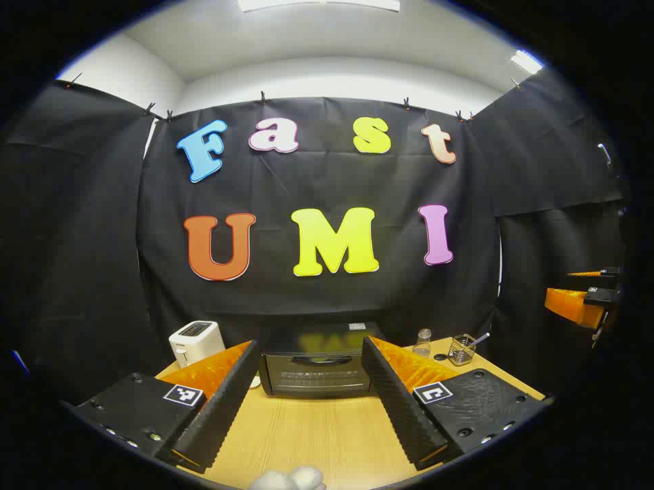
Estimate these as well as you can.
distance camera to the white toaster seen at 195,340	20.1 in
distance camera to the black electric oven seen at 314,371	17.1 in
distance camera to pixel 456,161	34.4 in
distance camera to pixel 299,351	17.9 in
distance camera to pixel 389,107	35.8 in
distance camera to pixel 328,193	34.8 in
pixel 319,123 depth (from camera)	35.3 in
